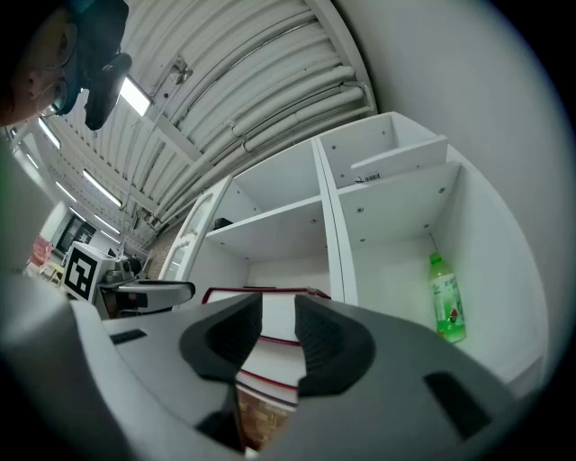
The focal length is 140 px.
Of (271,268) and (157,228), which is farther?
(157,228)

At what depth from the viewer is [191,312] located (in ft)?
0.20

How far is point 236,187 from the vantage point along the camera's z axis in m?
0.61

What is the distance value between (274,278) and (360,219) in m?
0.35

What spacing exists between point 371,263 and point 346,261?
0.25 metres

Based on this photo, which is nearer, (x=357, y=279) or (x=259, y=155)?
(x=357, y=279)

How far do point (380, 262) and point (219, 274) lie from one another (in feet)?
1.67

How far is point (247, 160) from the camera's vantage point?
3.900ft

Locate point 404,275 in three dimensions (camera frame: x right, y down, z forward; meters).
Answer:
(0.323, 0.120, 0.275)

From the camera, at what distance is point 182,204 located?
1728 millimetres

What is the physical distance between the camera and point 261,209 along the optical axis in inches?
29.08

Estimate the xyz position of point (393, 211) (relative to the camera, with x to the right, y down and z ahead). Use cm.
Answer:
(23.7, -4.0, 23.8)

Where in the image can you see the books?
(271, 354)

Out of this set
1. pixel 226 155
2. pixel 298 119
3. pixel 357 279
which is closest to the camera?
pixel 357 279

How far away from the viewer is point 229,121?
89.3 cm

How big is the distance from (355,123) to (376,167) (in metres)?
0.29

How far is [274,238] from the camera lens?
0.38 metres

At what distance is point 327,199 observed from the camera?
23.6 cm
